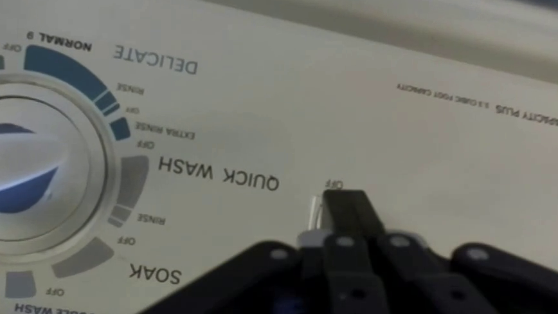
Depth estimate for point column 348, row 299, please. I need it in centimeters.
Point column 348, row 299 sits about 9.5 cm away.

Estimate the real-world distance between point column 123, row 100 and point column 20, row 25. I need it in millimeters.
Estimated: 47 mm.

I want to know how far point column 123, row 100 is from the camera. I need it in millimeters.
It's about 179 mm away.

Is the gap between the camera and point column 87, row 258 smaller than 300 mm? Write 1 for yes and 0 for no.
1

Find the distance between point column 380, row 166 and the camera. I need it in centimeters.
Estimated at 19.8 cm.

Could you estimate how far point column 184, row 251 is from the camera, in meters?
Its depth is about 0.180 m.

